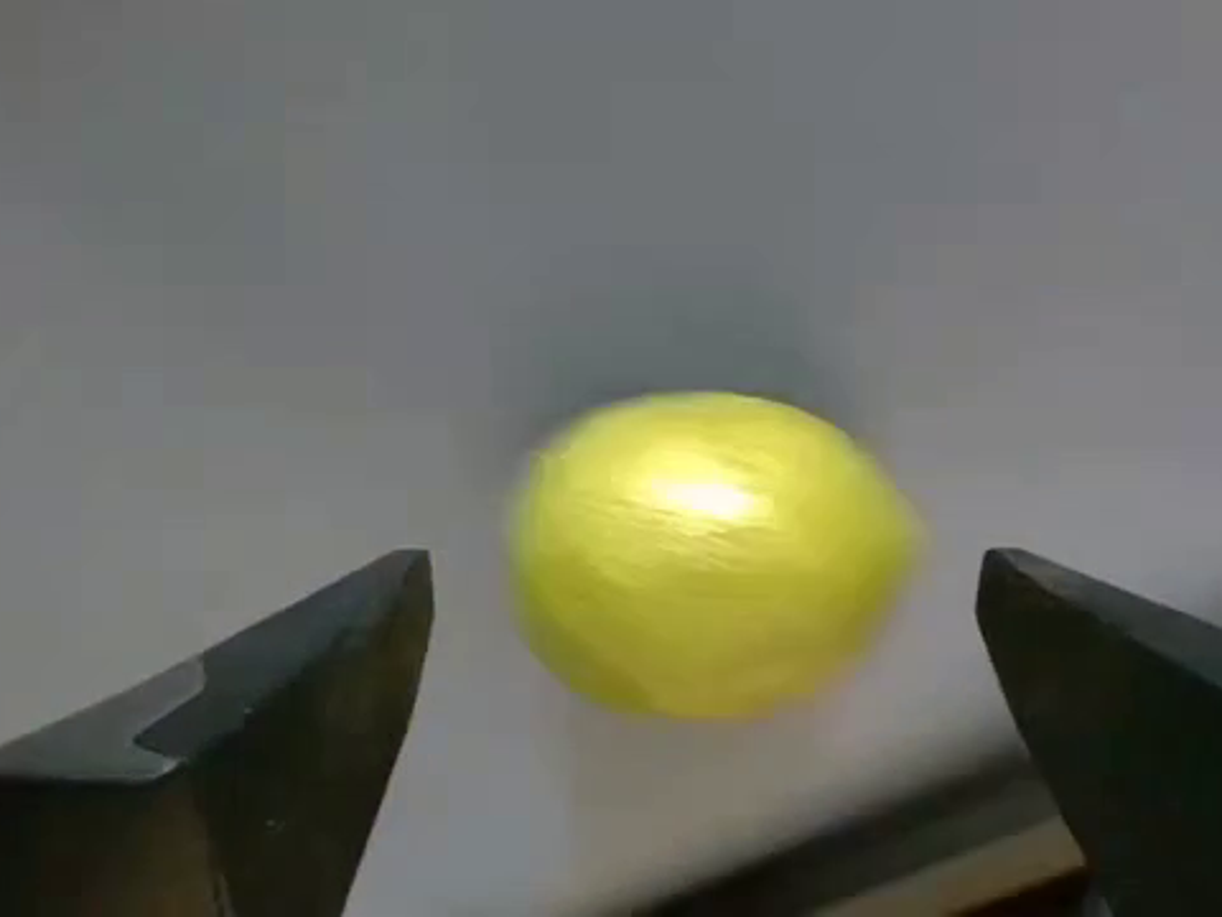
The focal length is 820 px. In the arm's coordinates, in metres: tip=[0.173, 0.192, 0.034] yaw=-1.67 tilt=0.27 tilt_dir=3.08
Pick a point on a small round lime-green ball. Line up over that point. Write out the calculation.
Small round lime-green ball: pixel (709, 548)
Spot straight below the gripper: (729, 577)
Gap right in the picture ≈ -0.002 m
Gap up in the picture ≈ 0.004 m
Picture right, in the arm's axes = (cos(yaw), sin(yaw)) = (cos(-1.67), sin(-1.67)) = (-0.099, -0.995)
Picture up, in the arm's axes = (-sin(yaw), cos(yaw)) = (0.995, -0.099)
Move = gap right * picture right + gap up * picture up = -0.002 * (-0.099, -0.995) + 0.004 * (0.995, -0.099) = (0.004, 0.002) m
New position = tip + move = (0.173, 0.192) + (0.004, 0.002) = (0.177, 0.194) m
Distance to move = sqrt(0.004^2 + 0.002^2) = 0.004 m
Already lined up (within 0.02 m)? 0.004 < 0.02, so yes
